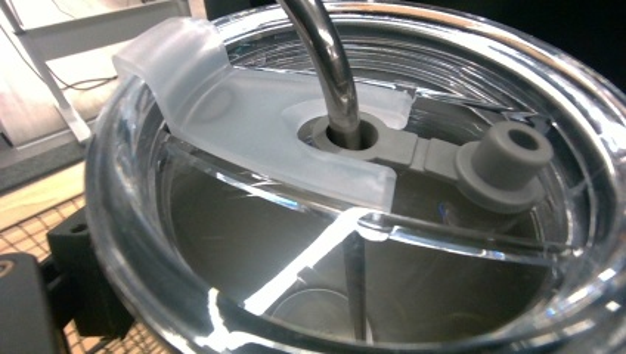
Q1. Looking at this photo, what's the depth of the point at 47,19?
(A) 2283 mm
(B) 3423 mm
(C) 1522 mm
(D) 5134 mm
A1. C

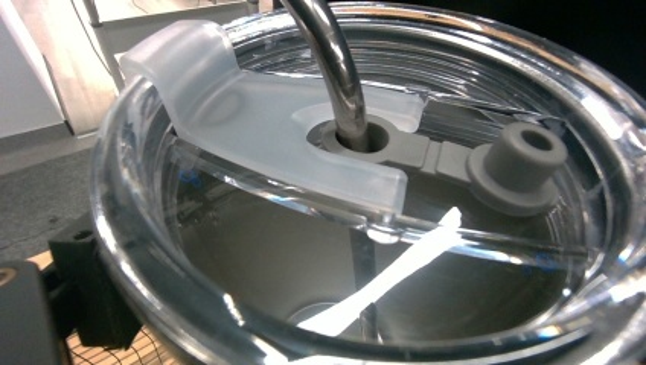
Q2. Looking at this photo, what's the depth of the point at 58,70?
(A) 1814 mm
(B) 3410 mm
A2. A

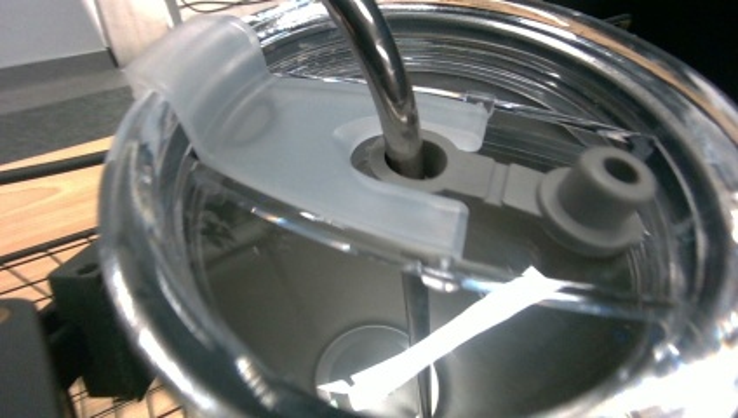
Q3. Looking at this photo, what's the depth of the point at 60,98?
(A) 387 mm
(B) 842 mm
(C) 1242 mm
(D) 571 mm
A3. C

